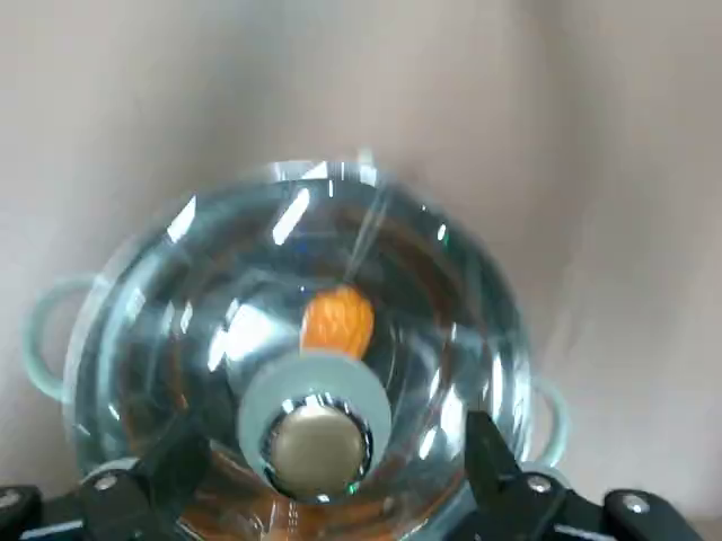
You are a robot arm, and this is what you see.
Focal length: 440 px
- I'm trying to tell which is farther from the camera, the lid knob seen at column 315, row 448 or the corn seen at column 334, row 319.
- The corn
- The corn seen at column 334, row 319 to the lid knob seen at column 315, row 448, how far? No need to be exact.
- 4 in
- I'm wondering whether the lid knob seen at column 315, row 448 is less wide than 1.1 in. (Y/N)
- N
